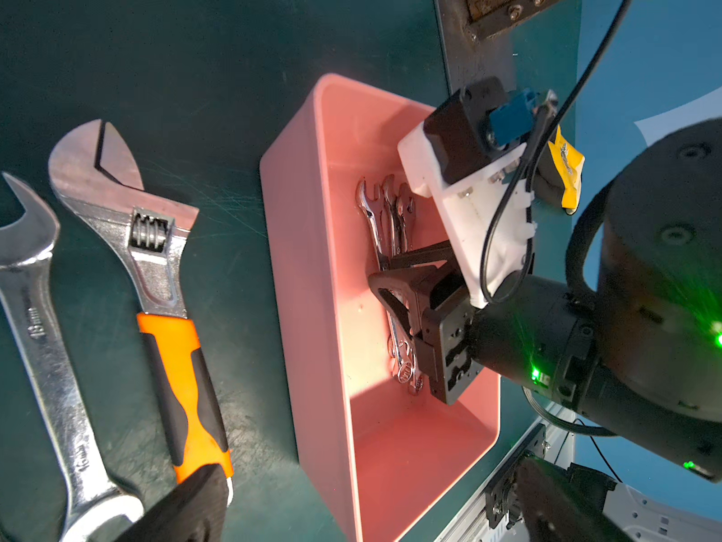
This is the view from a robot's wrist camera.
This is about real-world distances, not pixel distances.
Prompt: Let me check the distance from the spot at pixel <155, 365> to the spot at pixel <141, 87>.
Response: 0.128 m

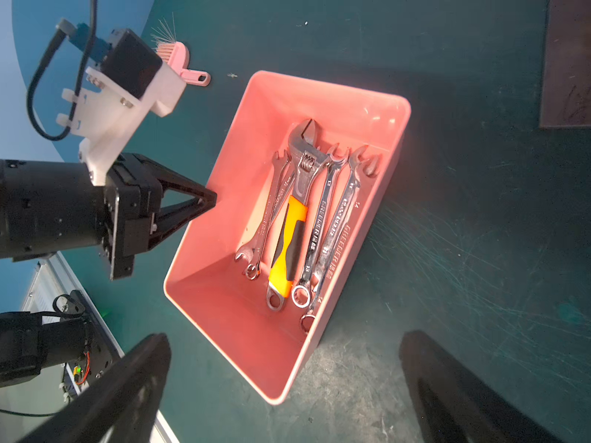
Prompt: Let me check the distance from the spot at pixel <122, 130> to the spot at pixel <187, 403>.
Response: 0.321 m

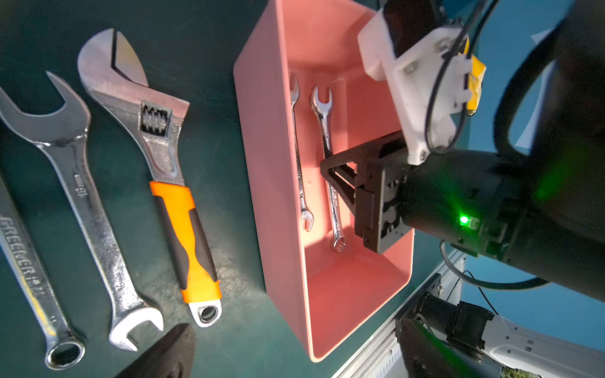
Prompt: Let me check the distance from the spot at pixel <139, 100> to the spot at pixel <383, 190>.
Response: 0.165 m

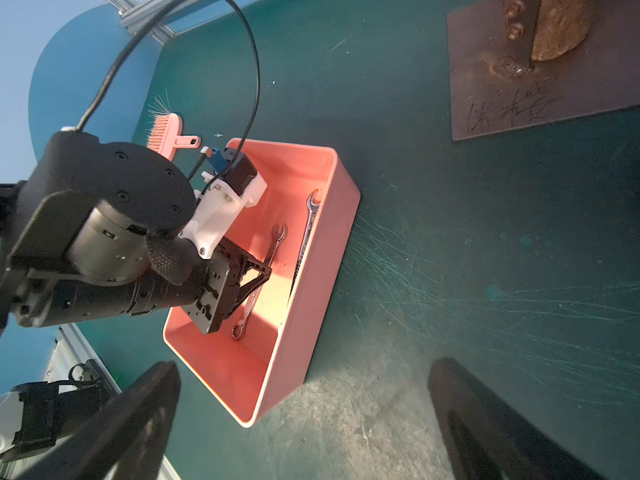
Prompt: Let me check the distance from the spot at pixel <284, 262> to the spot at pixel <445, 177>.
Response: 0.197 m

